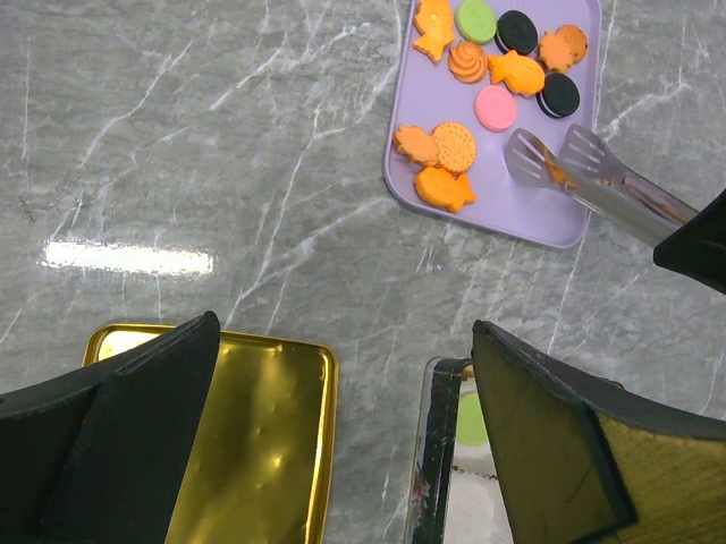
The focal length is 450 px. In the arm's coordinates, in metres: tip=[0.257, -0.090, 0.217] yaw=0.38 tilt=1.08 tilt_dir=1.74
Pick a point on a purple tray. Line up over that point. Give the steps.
Purple tray: at (499, 206)
Going straight down, the gripper lands at: (261, 336)
Offset right in the image: about 0.220 m
Offset up in the image: about 0.127 m
Image right, in the arm's axes = (cos(yaw), sin(yaw)) = (cos(0.38), sin(0.38)) = (0.929, 0.371)
Image up, in the arm's axes = (-sin(yaw), cos(yaw)) = (-0.371, 0.929)
Move = offset right * image right + offset up * image up = 0.220 * (0.929, 0.371) + 0.127 * (-0.371, 0.929) = (0.157, 0.200) m
New position = tip + move = (0.257, -0.090) + (0.157, 0.200) = (0.414, 0.110) m
Distance to move = sqrt(0.157^2 + 0.200^2) = 0.254 m
Already lined up (within 0.02 m)? 0.254 >= 0.02, so no
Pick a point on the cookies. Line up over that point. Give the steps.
Cookies: at (496, 108)
Going straight down, the gripper lands at: (261, 336)
Offset right in the image: about 0.214 m
Offset up in the image: about 0.223 m
Image right, in the arm's axes = (cos(yaw), sin(yaw)) = (cos(0.38), sin(0.38)) = (0.929, 0.371)
Image up, in the arm's axes = (-sin(yaw), cos(yaw)) = (-0.371, 0.929)
Move = offset right * image right + offset up * image up = 0.214 * (0.929, 0.371) + 0.223 * (-0.371, 0.929) = (0.116, 0.287) m
New position = tip + move = (0.257, -0.090) + (0.116, 0.287) = (0.373, 0.197) m
Distance to move = sqrt(0.116^2 + 0.287^2) = 0.310 m
Already lined up (within 0.02 m)? 0.310 >= 0.02, so no
